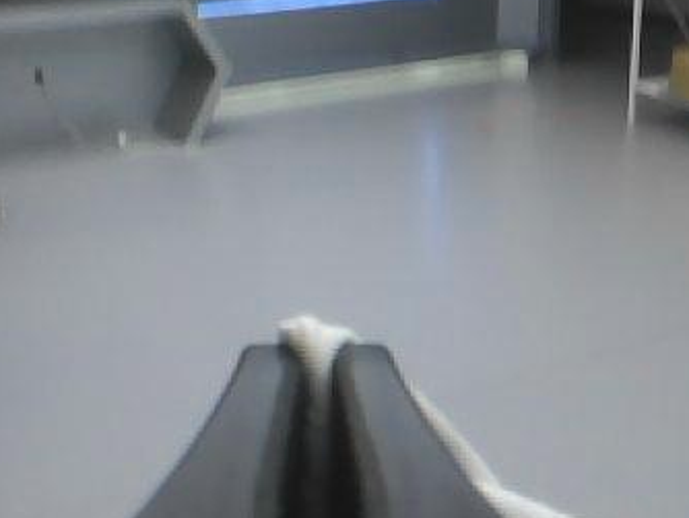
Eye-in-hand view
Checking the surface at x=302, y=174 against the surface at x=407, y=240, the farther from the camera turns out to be the surface at x=302, y=174.
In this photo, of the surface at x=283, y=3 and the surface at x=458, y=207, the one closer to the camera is the surface at x=458, y=207.
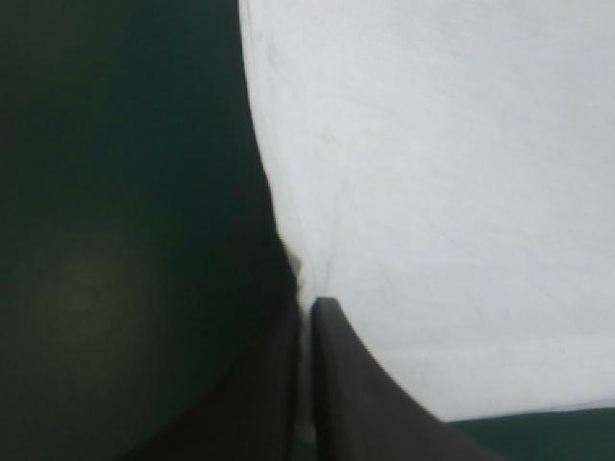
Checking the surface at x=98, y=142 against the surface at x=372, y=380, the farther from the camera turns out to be the surface at x=98, y=142.
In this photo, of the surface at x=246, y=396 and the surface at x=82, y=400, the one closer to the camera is the surface at x=246, y=396.
